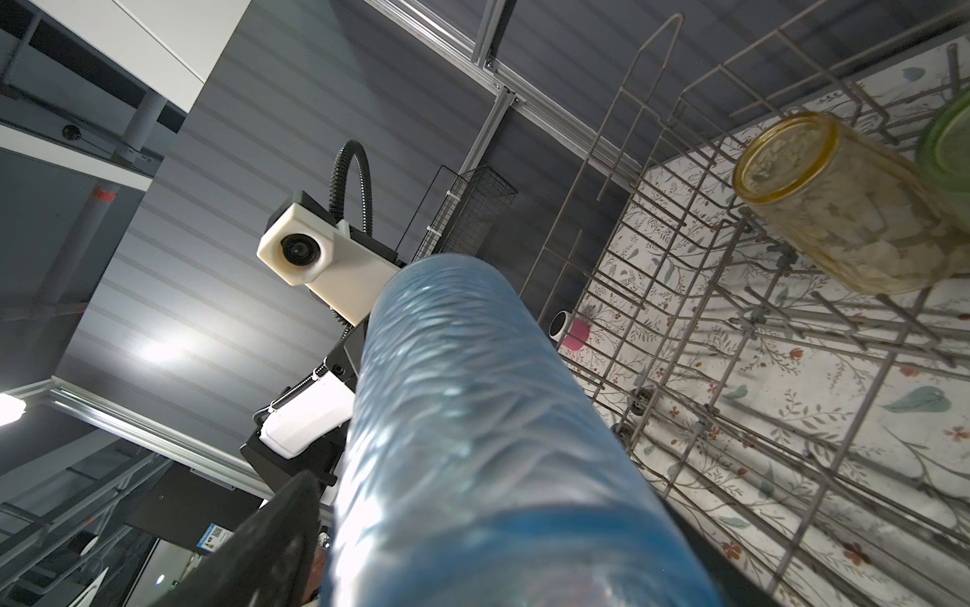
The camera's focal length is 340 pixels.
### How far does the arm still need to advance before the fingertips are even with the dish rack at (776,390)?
198mm

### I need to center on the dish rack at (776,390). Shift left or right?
right

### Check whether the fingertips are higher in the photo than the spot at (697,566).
yes

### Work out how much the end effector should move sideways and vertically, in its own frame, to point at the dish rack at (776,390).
313mm to the right, 145mm down

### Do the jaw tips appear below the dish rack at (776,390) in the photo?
yes

